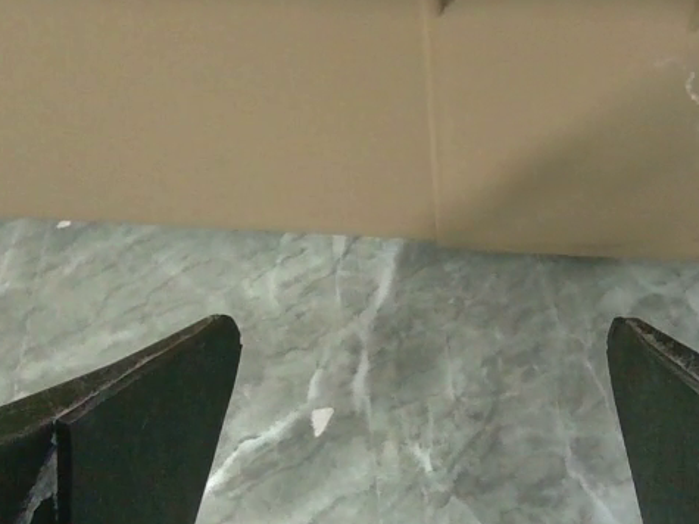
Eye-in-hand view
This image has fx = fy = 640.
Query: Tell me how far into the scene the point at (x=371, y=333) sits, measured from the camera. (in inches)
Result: 9.0 in
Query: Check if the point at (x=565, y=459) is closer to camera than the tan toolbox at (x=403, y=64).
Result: no
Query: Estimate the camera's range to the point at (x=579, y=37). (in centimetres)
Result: 13.1 cm
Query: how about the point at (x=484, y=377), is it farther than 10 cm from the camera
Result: yes
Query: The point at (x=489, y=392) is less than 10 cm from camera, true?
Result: no
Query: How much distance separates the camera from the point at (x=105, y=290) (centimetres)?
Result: 25.2 cm
